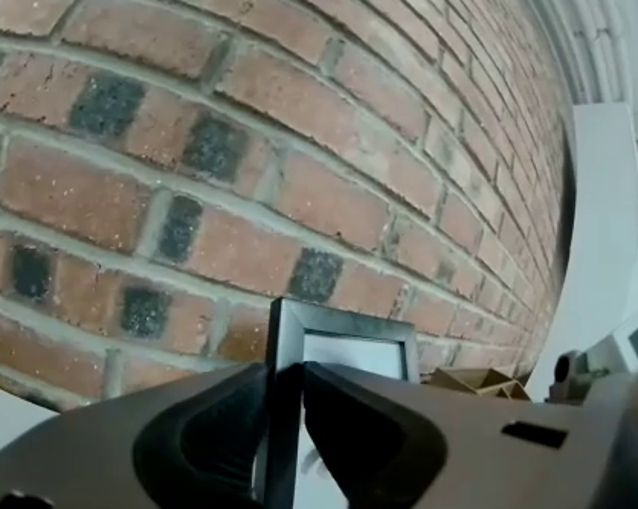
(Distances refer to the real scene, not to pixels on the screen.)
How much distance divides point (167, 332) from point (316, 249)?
121 millimetres

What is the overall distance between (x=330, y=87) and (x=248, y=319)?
185 millimetres

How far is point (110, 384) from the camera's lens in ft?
0.358

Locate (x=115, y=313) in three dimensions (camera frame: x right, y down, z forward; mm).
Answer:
(-126, 37, 109)

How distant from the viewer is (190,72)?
10.8 centimetres

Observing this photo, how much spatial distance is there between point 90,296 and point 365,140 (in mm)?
228

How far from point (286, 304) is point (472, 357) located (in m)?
0.433

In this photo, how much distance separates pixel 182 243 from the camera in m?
0.125

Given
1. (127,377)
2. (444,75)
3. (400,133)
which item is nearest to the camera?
(127,377)

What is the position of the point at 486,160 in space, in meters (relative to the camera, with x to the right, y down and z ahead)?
(0.241, -0.132, 0.286)

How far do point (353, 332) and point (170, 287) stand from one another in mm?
115

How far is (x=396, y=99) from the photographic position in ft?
0.620

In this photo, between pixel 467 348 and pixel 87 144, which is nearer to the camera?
pixel 87 144

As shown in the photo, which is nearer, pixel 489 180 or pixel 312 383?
pixel 312 383

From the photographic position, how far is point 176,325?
0.426 ft

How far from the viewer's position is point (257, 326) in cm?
15.9

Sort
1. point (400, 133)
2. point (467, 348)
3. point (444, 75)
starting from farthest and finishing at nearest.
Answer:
point (467, 348)
point (444, 75)
point (400, 133)

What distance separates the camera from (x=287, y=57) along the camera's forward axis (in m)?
0.136

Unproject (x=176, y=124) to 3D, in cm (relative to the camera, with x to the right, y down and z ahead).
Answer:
(-8.3, -8.0, 11.2)

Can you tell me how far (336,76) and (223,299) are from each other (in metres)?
0.189

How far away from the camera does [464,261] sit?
287 millimetres

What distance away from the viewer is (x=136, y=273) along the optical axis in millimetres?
113
